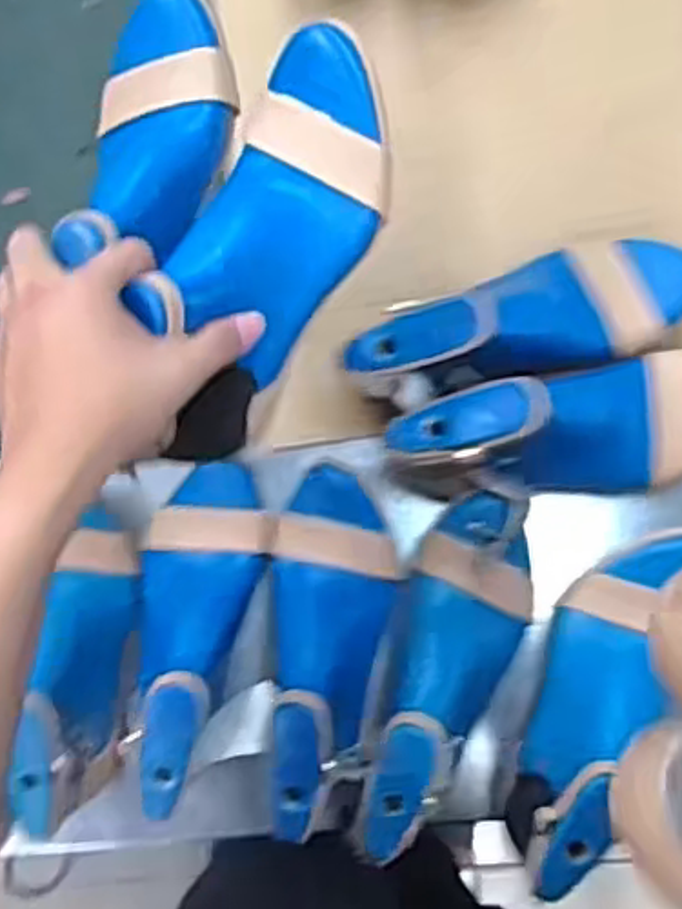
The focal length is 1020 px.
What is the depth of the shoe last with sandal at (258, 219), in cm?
53.2
